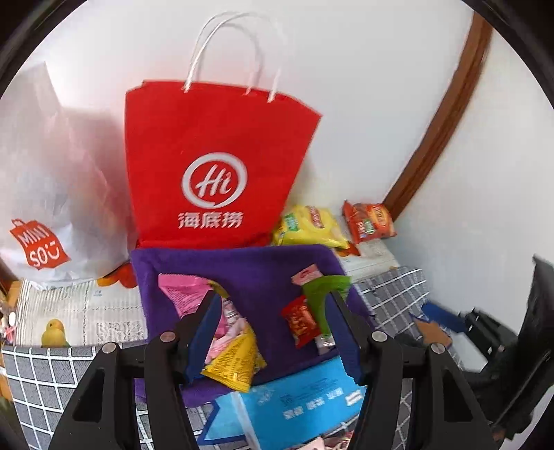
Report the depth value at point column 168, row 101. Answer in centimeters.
Close to 16.1 centimeters.
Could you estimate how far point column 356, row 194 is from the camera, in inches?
22.3 inches from the camera.
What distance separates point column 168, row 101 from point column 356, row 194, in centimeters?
Roughly 53.1 centimeters.
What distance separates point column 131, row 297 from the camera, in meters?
The camera is 0.265 meters from point column 131, row 297.
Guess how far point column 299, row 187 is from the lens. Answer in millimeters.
Approximately 468 millimeters.
